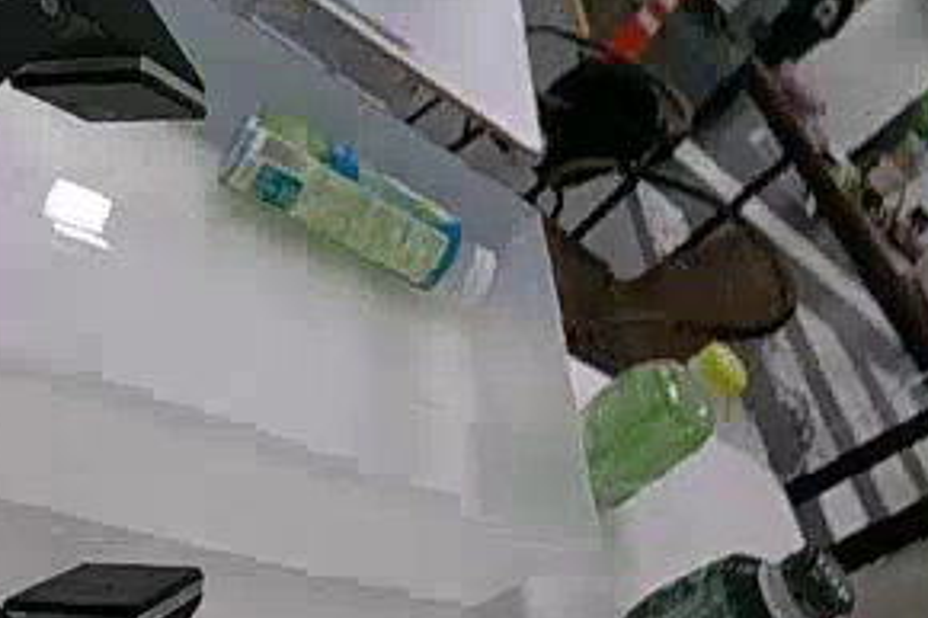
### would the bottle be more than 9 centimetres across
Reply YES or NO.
NO.

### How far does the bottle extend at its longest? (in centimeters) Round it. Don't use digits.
Fifteen centimetres.

